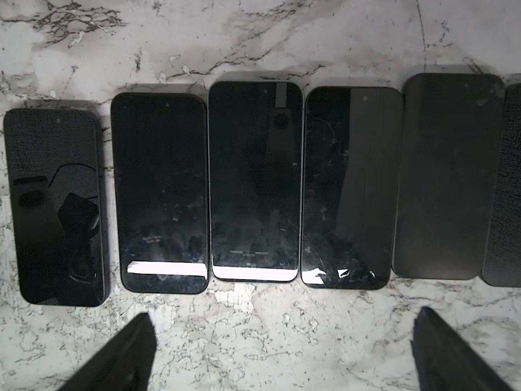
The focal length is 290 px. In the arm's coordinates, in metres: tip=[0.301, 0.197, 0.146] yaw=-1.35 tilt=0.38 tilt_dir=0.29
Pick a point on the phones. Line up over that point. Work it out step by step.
Phones: at (254, 183)
Spot straight below the gripper: (274, 223)
Gap right in the image ~ -0.015 m
Gap up in the image ~ 0.028 m
Image right, in the arm's axes = (cos(yaw), sin(yaw)) = (cos(-1.35), sin(-1.35)) = (0.219, -0.976)
Image up, in the arm's axes = (-sin(yaw), cos(yaw)) = (0.976, 0.219)
Move = gap right * image right + gap up * image up = -0.015 * (0.219, -0.976) + 0.028 * (0.976, 0.219) = (0.024, 0.021) m
New position = tip + move = (0.301, 0.197) + (0.024, 0.021) = (0.325, 0.218) m
Length of the move = sqrt(0.024**2 + 0.021**2) = 0.032 m
Lined up already (within 0.02 m)? 0.032 >= 0.02, so no
